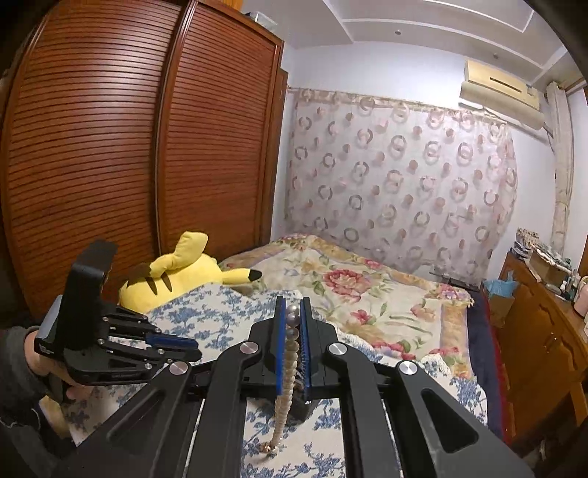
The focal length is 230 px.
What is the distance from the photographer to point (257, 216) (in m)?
1.449

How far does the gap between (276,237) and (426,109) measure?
2079 millimetres

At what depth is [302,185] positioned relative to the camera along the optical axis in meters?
2.274

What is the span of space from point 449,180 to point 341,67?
59.77 inches

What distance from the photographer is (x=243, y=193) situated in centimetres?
126.9

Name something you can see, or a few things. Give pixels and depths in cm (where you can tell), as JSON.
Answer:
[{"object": "dark sleeve", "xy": [17, 358]}, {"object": "floral quilt", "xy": [352, 294], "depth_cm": 107.8}, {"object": "brown slatted wardrobe doors", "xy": [128, 147], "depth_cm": 63.2}]

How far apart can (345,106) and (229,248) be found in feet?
5.557

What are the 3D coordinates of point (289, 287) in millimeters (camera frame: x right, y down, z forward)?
(-18, 186, 1059)

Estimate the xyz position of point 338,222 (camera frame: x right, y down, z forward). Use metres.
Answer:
(0.450, -0.254, 2.189)

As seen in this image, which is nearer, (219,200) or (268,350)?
(268,350)

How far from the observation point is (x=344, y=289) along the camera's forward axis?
1.118 meters

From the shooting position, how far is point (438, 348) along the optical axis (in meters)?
0.707

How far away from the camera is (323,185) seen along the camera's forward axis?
216.4 cm

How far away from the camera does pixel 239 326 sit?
0.417 metres

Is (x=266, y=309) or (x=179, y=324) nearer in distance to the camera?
(x=179, y=324)

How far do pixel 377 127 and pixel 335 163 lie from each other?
543 millimetres

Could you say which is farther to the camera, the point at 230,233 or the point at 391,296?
the point at 230,233

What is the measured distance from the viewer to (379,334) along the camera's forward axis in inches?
31.50
